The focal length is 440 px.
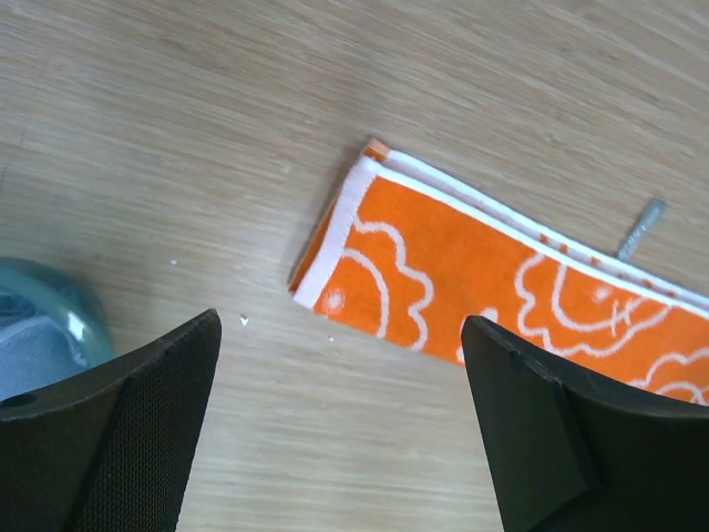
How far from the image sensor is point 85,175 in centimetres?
25.9

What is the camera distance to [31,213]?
260 mm

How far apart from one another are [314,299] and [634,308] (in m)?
0.280

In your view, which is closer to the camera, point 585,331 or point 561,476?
point 561,476

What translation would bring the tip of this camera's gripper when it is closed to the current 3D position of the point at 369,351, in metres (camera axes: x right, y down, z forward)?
(0.014, 0.047, 0.192)

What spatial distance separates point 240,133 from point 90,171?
0.092m

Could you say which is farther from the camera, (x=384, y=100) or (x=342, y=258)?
(x=342, y=258)

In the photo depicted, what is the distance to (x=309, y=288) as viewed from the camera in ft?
0.959

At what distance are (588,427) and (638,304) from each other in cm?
36.1

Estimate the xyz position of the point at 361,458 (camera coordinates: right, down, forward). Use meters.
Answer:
(0.005, 0.166, 0.380)

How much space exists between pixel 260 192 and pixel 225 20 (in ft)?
0.326

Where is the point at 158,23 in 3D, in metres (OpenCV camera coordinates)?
(-0.109, -0.136, 0.239)

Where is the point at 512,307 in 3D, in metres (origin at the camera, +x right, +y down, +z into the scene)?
(0.125, 0.031, 0.345)

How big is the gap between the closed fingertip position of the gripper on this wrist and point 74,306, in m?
0.149

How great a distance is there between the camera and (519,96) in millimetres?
291

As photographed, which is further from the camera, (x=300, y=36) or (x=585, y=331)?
(x=585, y=331)

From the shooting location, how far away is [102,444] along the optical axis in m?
0.076

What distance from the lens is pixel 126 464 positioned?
0.084 meters

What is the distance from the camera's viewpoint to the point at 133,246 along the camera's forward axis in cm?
27.9

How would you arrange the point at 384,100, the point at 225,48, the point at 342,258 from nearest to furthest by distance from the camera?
the point at 225,48, the point at 384,100, the point at 342,258

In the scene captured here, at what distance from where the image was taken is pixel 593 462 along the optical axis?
0.072 m

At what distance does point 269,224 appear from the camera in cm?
29.1

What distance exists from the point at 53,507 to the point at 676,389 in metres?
0.507

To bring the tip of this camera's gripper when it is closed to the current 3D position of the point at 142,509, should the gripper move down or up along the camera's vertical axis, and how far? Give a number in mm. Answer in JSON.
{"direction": "down", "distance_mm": 33}

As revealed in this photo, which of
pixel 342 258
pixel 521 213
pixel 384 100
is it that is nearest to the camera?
pixel 384 100

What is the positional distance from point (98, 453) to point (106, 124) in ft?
0.768

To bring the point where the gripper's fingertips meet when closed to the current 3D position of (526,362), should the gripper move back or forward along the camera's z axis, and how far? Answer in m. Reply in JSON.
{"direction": "back", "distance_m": 0.050}
